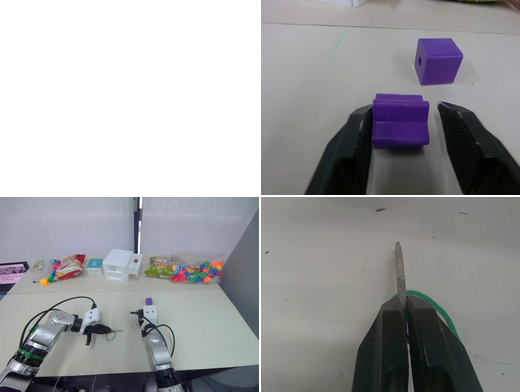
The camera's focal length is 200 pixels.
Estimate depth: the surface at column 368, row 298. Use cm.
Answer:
11.0 cm
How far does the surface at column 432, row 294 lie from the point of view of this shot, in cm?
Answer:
11.3 cm
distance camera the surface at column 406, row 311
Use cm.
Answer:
8.5 cm
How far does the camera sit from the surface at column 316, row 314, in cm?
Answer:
10.6 cm
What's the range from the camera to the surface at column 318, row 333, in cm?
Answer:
10.1 cm
